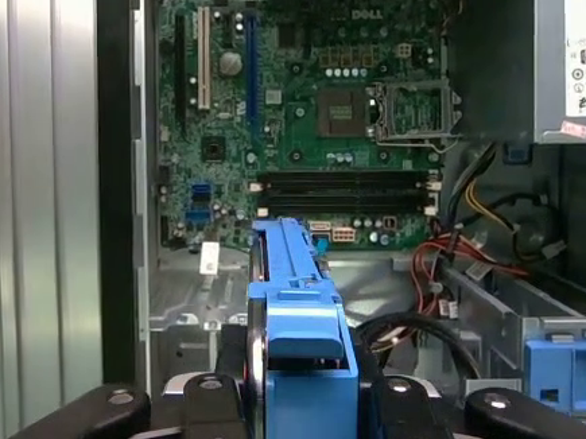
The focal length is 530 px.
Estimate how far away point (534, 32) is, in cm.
31.6
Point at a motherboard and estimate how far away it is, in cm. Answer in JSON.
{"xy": [309, 109], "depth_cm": 46.0}
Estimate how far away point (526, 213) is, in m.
0.466
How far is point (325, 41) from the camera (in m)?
0.458
